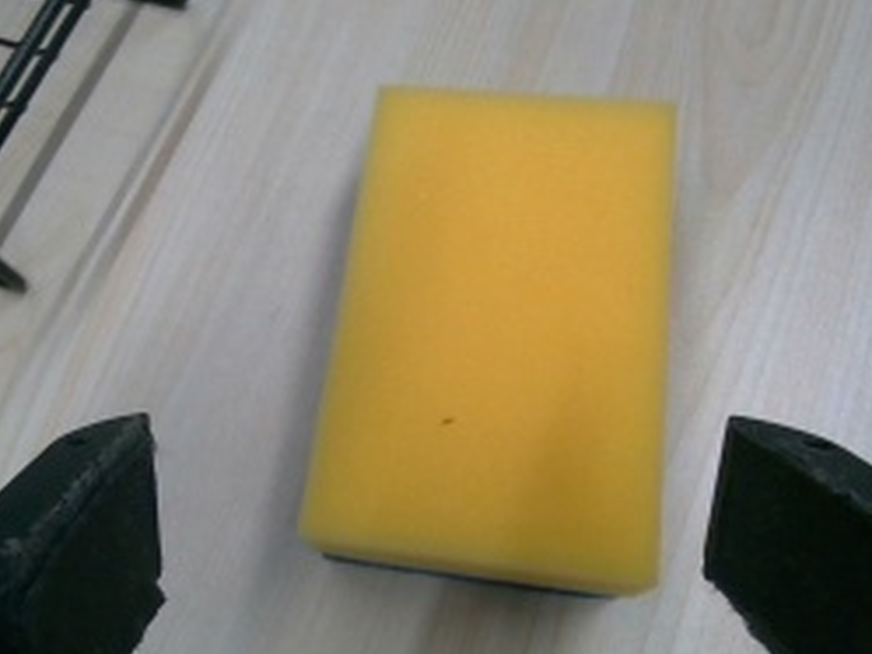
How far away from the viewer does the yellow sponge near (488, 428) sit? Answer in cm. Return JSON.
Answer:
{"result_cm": 15.3}
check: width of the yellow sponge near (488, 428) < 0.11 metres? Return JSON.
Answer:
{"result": true}
